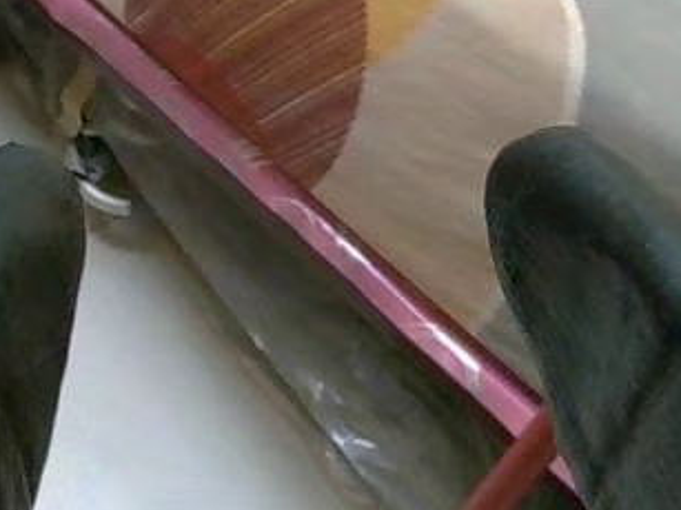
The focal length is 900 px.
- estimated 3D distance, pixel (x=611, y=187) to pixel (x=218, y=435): 88 centimetres
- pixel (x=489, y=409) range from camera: 64 centimetres
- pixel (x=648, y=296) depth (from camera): 7 centimetres
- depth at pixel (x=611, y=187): 9 centimetres
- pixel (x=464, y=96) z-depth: 60 centimetres
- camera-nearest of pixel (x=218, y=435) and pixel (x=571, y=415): pixel (x=571, y=415)
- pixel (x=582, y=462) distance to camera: 9 centimetres
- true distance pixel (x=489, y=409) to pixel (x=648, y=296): 58 centimetres
